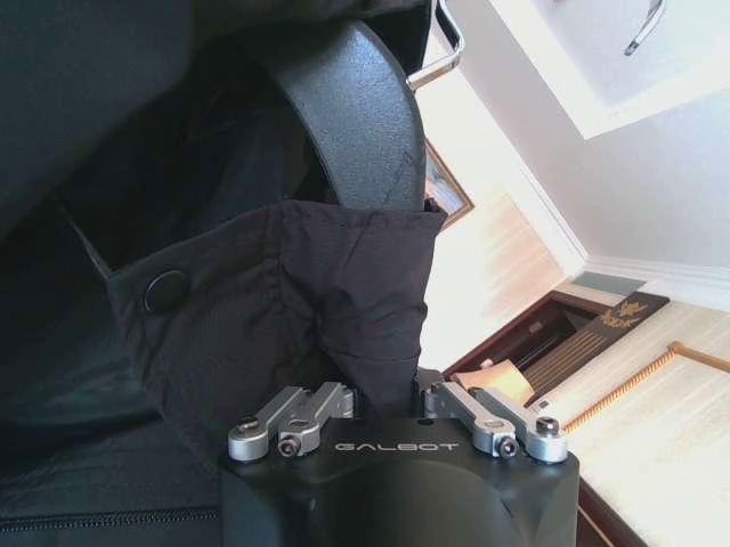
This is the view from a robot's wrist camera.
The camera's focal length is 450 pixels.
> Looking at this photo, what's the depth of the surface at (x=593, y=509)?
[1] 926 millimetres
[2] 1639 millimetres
2
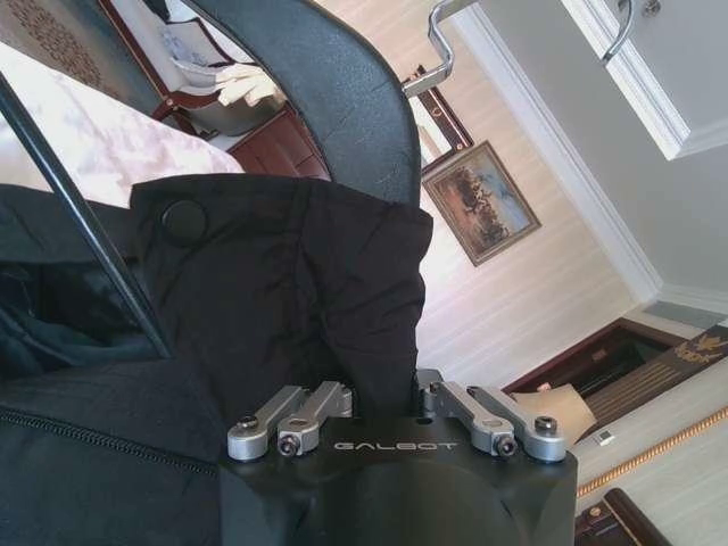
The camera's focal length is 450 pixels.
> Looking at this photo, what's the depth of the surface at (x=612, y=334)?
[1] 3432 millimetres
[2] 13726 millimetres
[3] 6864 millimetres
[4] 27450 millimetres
1
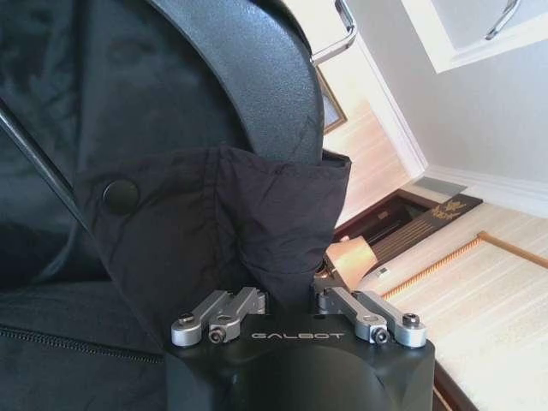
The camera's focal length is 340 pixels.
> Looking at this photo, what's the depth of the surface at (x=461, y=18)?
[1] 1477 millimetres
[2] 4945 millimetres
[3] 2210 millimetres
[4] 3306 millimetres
3
